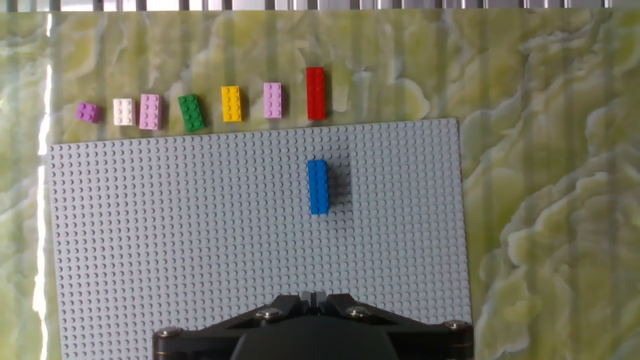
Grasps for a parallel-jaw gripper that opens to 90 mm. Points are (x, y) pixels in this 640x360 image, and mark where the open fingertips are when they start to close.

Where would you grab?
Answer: [[298, 187], [337, 186]]

